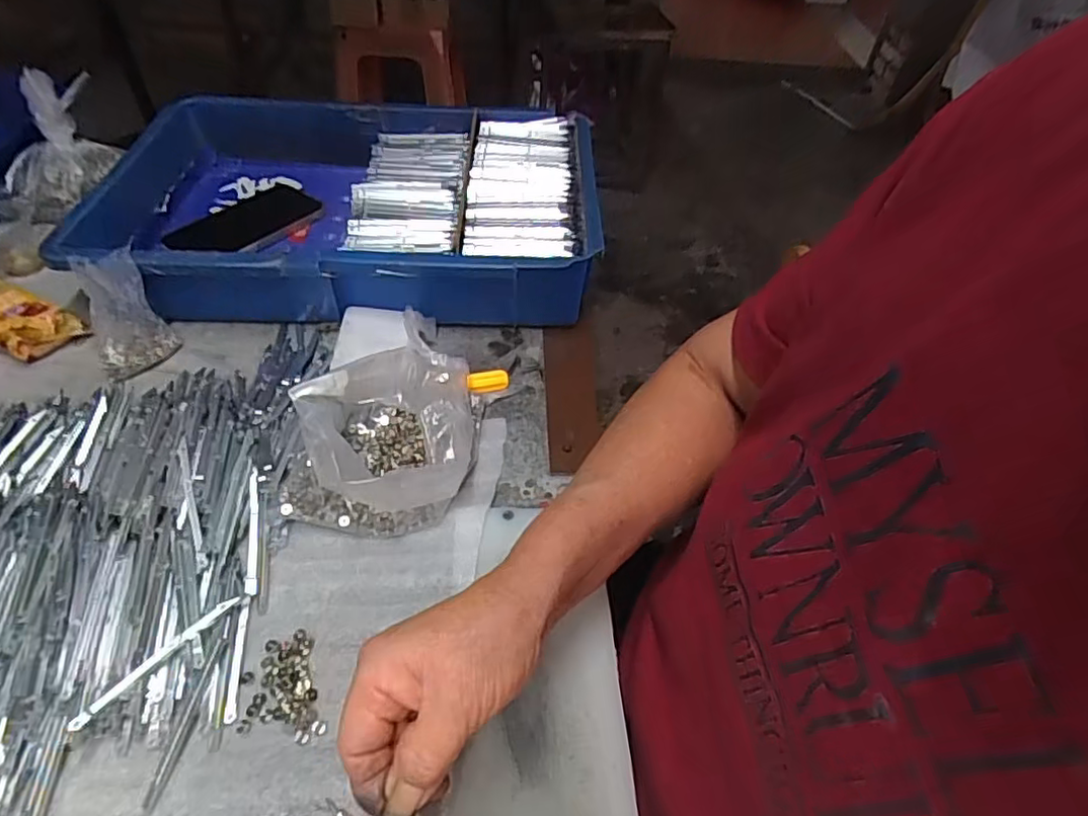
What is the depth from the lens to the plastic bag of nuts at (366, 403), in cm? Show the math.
Opposite edges: (381, 309), (381, 537)
Actual size across the line of sight ≈ 15.4 cm
Size in the image = 537 - 309 = 228 px
Focal length ≈ 630 px
Depth = focal length × actual size / size in the image = 630 × 15.4 / 228 = 42.6 cm
